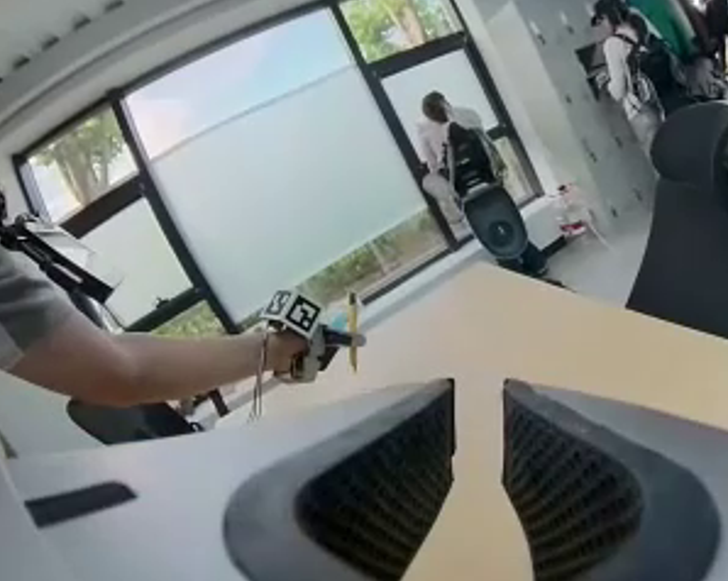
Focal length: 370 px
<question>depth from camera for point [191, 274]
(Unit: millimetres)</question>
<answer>about 2694 millimetres</answer>
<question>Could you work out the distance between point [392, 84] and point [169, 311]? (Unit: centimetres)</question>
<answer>about 239 centimetres</answer>
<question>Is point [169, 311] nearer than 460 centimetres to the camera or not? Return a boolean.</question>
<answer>true</answer>
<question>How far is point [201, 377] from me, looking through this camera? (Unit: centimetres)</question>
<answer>about 63 centimetres</answer>
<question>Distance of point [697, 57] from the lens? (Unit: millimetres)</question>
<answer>about 1963 millimetres</answer>
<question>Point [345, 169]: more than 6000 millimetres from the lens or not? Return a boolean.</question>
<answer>false</answer>
